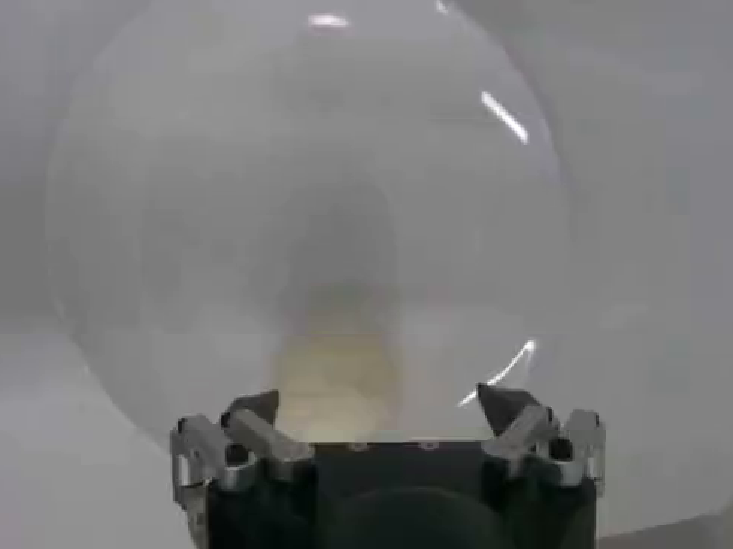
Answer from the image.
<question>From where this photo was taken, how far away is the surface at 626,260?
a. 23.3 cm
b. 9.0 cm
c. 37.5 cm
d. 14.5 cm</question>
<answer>c</answer>
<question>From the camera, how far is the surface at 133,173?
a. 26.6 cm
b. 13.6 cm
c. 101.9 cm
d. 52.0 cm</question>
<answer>a</answer>
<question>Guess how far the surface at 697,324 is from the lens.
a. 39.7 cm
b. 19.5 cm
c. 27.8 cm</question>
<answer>a</answer>
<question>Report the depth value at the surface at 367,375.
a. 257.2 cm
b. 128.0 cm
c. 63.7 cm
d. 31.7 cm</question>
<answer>d</answer>
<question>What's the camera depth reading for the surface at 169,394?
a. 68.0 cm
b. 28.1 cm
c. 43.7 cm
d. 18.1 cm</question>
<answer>b</answer>
